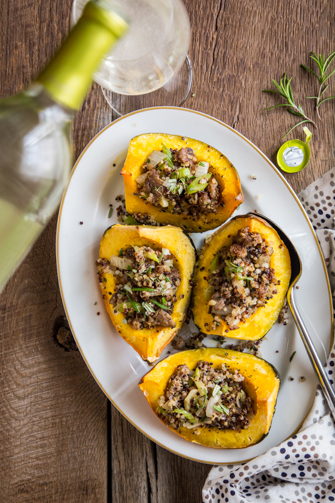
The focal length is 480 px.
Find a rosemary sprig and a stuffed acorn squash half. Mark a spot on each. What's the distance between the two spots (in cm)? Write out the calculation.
Rosemary sprig: pixel (290, 101), depth ≈ 50.1 cm
Stuffed acorn squash half: pixel (214, 395), depth ≈ 43.8 cm
Difference across the image ≈ 29.8 cm
Depth difference = 50.1 - 43.8 = 6.3 cm
Distance = sqrt(difference across the image^2 + depth difference^2) = sqrt(29.8^2 + 6.3^2) = 30.5 cm
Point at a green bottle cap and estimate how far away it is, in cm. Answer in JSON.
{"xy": [295, 154], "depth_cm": 50.7}
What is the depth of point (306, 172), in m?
0.511
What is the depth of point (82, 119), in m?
0.503
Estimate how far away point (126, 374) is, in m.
0.486
